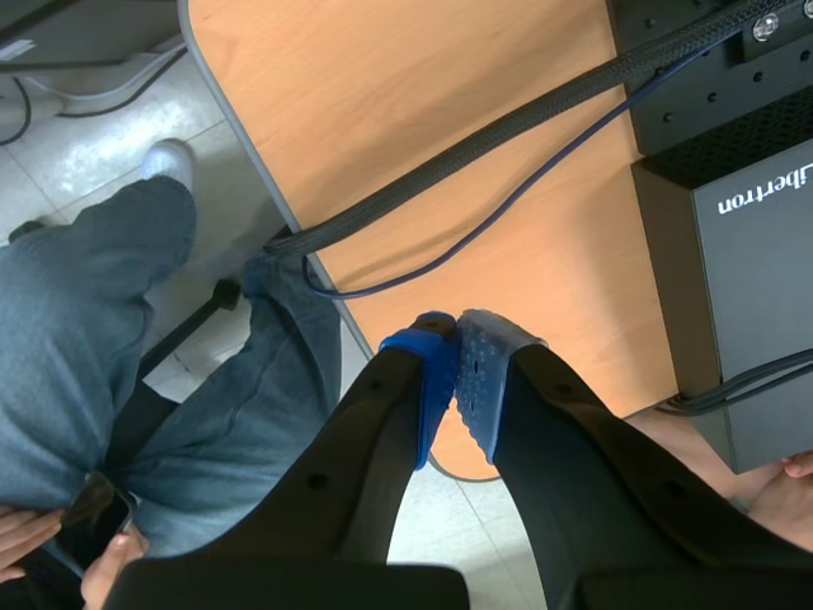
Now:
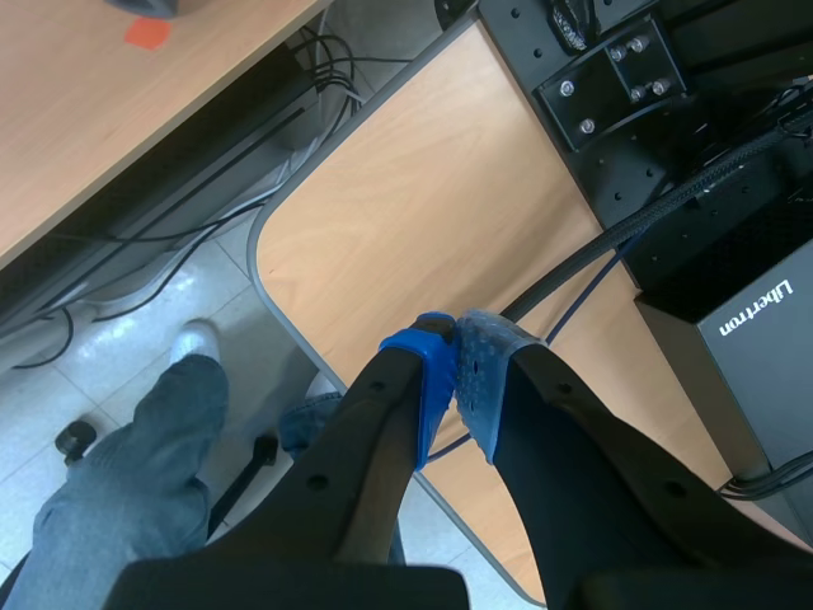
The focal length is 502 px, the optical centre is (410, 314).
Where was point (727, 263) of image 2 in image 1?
[752, 136]
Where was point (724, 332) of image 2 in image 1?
[723, 209]
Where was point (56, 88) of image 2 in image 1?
out of view
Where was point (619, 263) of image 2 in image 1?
[626, 113]
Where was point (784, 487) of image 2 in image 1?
[727, 403]
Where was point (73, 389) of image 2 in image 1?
[32, 186]
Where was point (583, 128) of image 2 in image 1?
out of view
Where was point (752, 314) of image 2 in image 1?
[762, 195]
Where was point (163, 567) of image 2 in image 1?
on the gripper
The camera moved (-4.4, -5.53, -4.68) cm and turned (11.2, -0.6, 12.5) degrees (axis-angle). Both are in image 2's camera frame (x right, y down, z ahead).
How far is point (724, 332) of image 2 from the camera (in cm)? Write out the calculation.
In image 1: (723, 209)
Lens distortion: small
With the camera's turn undone = (723, 209) rotated by (-11.2, 0.6, -12.5) degrees = (701, 244)
Disparity in y = 244 - 332 = -88 px
Pixels from centre = 244 - 314 = -70 px
Depth = (focal length * move down - pixels from centre * move ahead) / disparity = (502 * (-5.53) - (-70) * (-4.68)) / (-88) = (-2776.06 - 327.6) / (-88) = -3103.66 / (-88) = 35.3 cm
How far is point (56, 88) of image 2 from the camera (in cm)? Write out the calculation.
In image 1: out of view, so can't triangulate
Depth by eye ~ 32.7 cm
